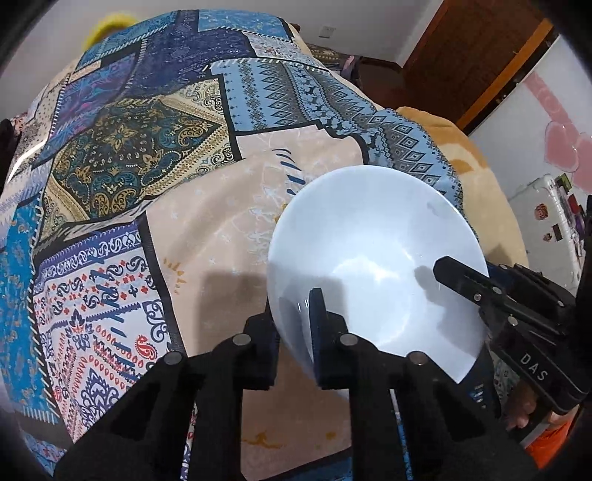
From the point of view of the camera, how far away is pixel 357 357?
2.61 inches

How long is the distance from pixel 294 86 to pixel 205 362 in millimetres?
298

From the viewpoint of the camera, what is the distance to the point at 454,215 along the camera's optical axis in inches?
5.35

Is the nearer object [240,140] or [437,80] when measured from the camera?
[240,140]

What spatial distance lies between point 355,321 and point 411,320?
0.045 meters

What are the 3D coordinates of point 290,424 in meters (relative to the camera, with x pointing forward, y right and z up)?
(0.097, -0.004, -0.105)

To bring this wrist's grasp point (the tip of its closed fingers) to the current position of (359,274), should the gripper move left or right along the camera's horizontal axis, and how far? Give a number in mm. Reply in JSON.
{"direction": "right", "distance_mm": 44}

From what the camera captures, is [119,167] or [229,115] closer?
[119,167]

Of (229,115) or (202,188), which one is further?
(229,115)

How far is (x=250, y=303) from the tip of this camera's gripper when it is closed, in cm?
2.8

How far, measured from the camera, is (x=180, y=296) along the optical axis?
0.400 ft

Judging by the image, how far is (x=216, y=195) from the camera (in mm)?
138

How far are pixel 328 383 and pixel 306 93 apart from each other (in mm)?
298

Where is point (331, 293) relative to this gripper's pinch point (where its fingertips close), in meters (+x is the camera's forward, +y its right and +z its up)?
(0.012, 0.023, 0.000)

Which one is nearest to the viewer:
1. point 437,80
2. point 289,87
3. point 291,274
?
point 291,274

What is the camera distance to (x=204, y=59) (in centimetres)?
22.8

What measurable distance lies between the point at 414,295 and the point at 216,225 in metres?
0.147

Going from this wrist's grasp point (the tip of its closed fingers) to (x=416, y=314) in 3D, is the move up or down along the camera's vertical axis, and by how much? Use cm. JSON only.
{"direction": "down", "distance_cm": 2.0}

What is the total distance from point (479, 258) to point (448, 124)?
0.176 m

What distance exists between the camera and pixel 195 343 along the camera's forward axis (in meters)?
0.115

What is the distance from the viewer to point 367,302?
14.6cm

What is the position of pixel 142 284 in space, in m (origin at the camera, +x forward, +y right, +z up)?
(0.116, -0.096, -0.028)

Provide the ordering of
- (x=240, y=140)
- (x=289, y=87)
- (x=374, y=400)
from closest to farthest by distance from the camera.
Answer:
(x=374, y=400) < (x=240, y=140) < (x=289, y=87)

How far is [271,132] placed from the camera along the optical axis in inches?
8.79

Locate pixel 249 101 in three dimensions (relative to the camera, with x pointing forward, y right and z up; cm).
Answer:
(23.0, -5.6, 16.3)

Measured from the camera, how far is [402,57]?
139.1cm

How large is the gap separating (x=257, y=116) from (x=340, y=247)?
0.589 ft
